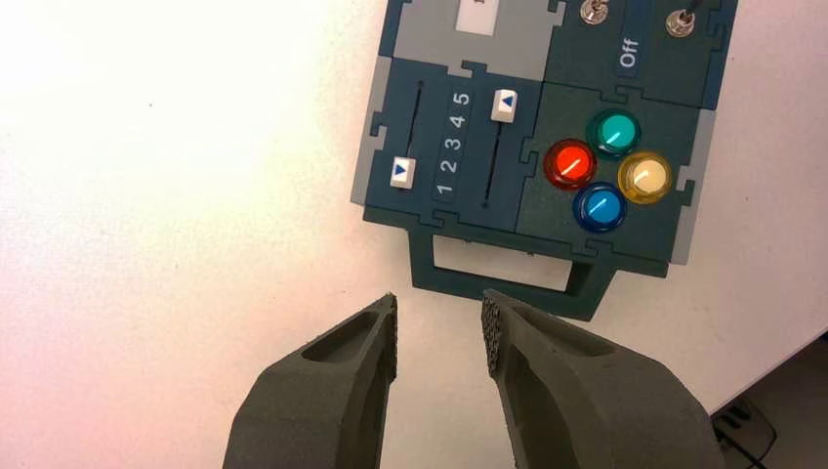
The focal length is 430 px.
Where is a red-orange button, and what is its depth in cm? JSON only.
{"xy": [570, 165], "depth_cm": 26.6}
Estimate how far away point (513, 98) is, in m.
0.264
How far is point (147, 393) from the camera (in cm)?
39.2
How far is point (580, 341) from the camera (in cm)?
9.6
